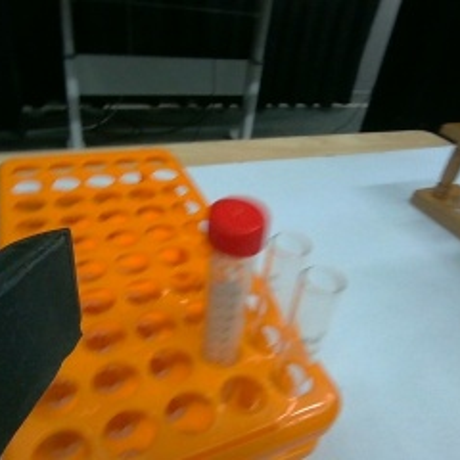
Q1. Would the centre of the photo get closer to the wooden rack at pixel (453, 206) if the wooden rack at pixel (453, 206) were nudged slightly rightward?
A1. no

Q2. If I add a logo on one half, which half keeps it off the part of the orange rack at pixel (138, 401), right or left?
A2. right

